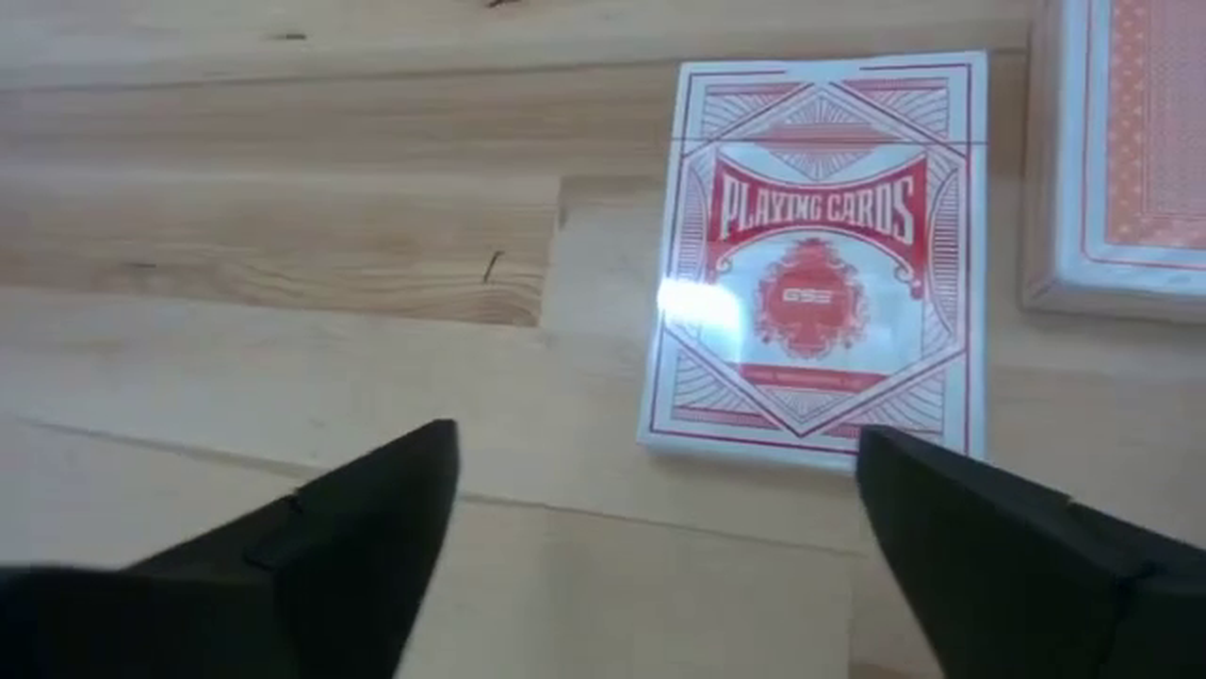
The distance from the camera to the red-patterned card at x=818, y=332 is 12.6 cm.
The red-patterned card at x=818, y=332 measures 6.5 cm across.
